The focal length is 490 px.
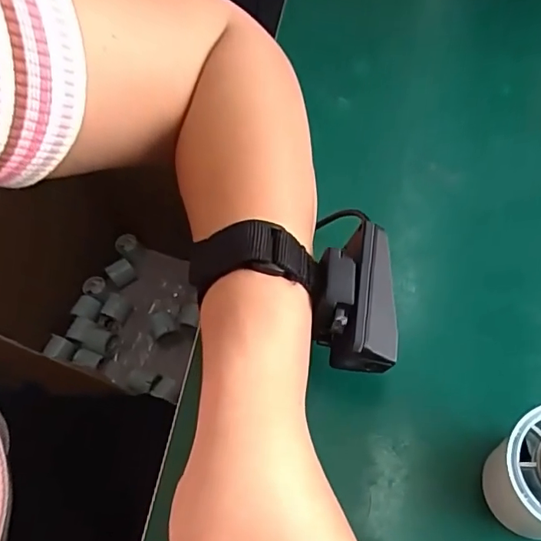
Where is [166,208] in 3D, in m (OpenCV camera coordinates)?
(-0.216, -0.121, 1.176)

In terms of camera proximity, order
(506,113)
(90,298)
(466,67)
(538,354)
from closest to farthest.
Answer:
(538,354)
(506,113)
(466,67)
(90,298)

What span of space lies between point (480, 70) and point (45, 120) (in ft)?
1.06

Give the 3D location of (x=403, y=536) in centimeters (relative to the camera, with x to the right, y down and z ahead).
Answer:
(6.6, 13.1, 21.5)

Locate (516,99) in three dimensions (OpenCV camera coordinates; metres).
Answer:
(0.188, -0.125, 0.380)

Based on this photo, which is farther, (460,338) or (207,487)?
(460,338)

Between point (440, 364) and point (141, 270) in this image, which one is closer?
point (440, 364)

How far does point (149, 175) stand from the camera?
114.0 cm

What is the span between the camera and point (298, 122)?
0.30 meters

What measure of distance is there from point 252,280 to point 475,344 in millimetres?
140

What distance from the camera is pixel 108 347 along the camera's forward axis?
3.625 feet

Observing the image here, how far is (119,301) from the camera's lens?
113.9cm

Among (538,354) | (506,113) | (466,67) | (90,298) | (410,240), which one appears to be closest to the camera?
(538,354)

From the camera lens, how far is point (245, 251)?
8.57 inches

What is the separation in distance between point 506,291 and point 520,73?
20.5 centimetres

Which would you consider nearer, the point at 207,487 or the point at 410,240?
the point at 207,487

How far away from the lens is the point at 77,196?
1014 millimetres

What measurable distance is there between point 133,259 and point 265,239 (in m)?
1.02

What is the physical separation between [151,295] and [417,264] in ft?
3.02

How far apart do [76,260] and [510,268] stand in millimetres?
966

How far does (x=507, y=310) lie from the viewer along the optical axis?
0.27 metres

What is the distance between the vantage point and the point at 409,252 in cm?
30.5

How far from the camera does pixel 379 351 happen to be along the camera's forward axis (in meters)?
0.22
